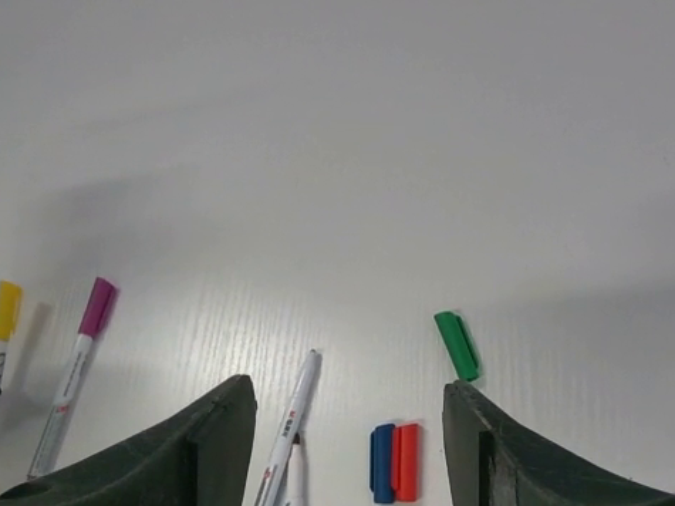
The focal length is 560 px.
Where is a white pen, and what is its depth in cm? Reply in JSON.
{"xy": [269, 486], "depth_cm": 31.3}
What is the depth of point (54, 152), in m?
0.45
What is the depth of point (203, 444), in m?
0.10
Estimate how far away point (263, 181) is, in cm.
39.0
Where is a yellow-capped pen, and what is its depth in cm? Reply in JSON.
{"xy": [7, 311], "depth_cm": 38.5}
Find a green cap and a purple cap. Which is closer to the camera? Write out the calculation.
Green cap: pixel (452, 327), depth: about 31.3 cm
Purple cap: pixel (101, 297), depth: about 37.8 cm
Comparison: 31.3 < 37.8
Closer to the camera: green cap
